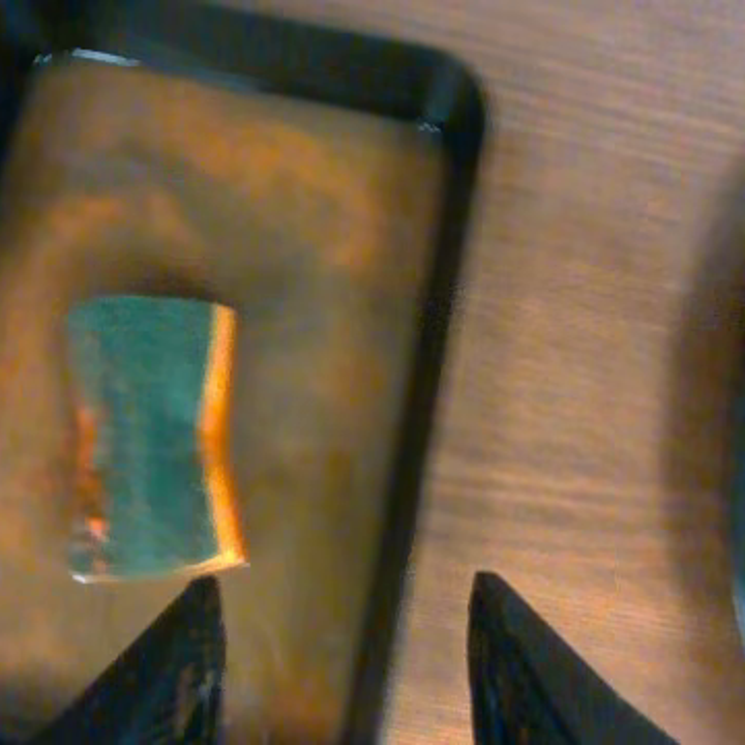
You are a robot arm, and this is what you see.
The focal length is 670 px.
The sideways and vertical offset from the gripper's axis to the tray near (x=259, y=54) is 3.4 centimetres to the left and 6.9 centimetres up.
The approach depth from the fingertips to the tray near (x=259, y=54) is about 21.0 centimetres.
